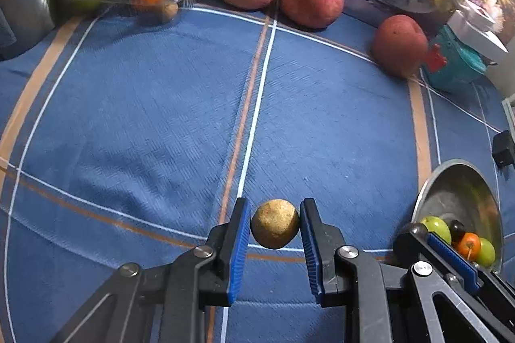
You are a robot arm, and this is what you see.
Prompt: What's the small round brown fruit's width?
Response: About 2.5 centimetres

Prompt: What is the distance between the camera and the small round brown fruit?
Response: About 11.3 centimetres

